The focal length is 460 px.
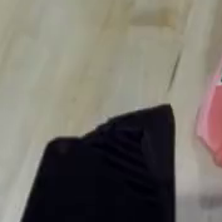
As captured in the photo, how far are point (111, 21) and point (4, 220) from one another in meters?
0.171

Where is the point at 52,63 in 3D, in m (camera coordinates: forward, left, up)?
(0.372, 0.046, 0.038)

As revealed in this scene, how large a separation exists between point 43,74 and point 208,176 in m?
0.152

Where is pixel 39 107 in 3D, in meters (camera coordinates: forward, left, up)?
(0.362, 0.054, 0.003)

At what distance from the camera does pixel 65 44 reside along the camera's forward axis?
37.5cm

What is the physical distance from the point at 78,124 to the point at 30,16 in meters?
0.105

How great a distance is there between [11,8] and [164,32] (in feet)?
0.432

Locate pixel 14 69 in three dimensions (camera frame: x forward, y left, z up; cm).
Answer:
(37.6, 7.6, 3.3)

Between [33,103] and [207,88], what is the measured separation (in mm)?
135

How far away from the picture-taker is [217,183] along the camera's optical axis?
322 millimetres

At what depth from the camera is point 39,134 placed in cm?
35.5

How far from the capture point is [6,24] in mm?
390

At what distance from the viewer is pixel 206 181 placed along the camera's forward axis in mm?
324

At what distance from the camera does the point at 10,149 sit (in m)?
0.355

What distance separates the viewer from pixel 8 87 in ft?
1.220

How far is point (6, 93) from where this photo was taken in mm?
371

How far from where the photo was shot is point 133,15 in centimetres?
37.4
